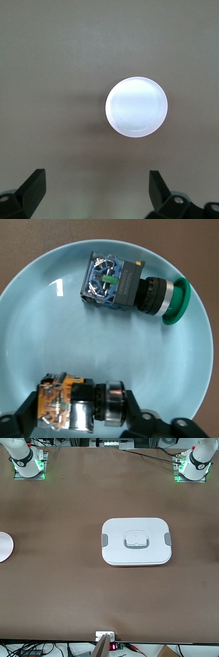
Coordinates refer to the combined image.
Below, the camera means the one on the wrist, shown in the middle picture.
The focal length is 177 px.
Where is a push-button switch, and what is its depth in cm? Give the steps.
Location: (128, 287)
Opposite edges: (131, 306), (143, 261)
Apparent size = √((143 − 131)² + (306 − 261)²) = 47 px
True size ≈ 3.5 cm
Distance from the camera = focal length × true size / apparent size = 177 × 3.5 / 47 = 13.2 cm
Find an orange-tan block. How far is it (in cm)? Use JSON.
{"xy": [52, 401], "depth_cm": 12.1}
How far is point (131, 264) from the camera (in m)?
0.128
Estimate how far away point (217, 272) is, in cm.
16.3
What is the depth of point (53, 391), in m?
0.123
